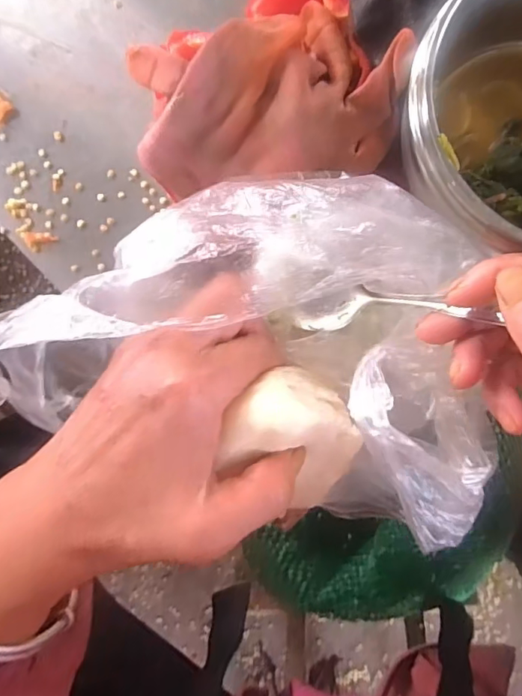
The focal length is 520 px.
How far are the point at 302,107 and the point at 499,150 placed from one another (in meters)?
0.124

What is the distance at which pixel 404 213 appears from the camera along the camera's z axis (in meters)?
0.211

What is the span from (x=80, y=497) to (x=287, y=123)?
19.5 cm

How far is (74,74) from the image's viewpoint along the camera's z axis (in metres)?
0.351

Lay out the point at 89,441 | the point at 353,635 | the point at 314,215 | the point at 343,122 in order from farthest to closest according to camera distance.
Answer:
the point at 353,635
the point at 343,122
the point at 89,441
the point at 314,215

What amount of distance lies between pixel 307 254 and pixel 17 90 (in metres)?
0.278

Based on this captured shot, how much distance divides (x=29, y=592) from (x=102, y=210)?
22.7cm

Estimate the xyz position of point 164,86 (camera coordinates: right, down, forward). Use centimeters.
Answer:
(-5.2, -14.4, 27.2)

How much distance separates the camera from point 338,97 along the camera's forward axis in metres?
0.263

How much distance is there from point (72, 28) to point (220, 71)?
0.522 feet

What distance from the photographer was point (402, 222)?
0.207 metres

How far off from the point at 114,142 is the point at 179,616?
0.672 meters

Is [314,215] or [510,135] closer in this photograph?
[314,215]

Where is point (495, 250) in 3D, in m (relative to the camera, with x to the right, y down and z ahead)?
(0.104, -0.043, 0.211)

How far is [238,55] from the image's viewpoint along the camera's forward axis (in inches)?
10.01

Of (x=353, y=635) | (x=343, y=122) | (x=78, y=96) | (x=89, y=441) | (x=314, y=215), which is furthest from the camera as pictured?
(x=353, y=635)

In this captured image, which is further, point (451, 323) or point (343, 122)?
point (343, 122)

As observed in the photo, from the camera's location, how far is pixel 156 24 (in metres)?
0.340

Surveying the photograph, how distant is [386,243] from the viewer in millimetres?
209

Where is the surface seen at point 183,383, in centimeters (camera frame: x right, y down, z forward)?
(-2.9, 1.1, 22.2)

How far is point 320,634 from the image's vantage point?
77.6cm

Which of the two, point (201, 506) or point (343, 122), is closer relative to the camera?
point (201, 506)

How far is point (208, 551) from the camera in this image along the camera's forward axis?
0.225m
